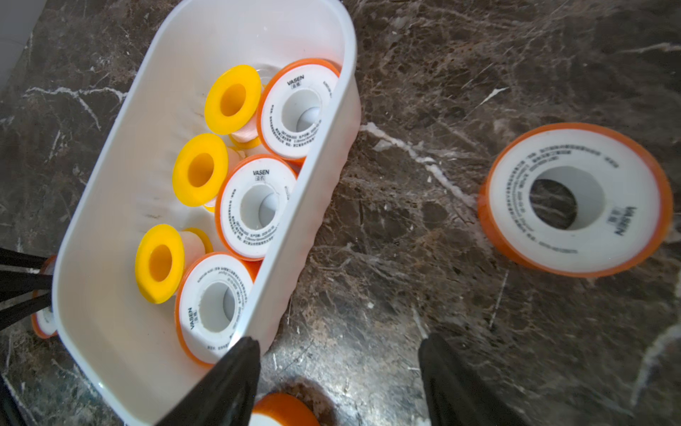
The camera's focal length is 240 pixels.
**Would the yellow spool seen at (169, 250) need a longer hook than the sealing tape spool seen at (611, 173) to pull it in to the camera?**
yes

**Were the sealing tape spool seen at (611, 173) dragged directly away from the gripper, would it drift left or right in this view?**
right

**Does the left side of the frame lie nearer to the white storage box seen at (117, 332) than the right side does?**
yes

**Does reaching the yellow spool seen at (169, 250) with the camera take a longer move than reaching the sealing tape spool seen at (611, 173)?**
yes

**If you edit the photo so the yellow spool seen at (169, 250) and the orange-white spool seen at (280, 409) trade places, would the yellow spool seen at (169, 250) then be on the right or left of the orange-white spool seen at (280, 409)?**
right

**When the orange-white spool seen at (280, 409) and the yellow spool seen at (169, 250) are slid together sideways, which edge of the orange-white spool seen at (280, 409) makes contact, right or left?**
left

